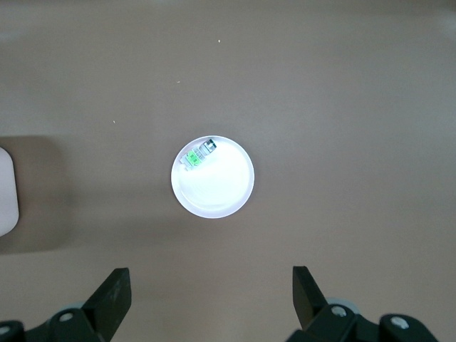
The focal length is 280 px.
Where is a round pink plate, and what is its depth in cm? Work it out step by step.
Location: (214, 197)
Opposite edges: (171, 177), (254, 177)
Size in pixels = 254 - 171 = 83 px
True size ≈ 18.6 cm
Distance = focal length × true size / size in pixels = 280 × 18.6 / 83 = 62.7 cm
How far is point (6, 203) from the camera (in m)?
0.550
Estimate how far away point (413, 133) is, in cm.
65.7
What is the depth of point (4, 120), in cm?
59.0
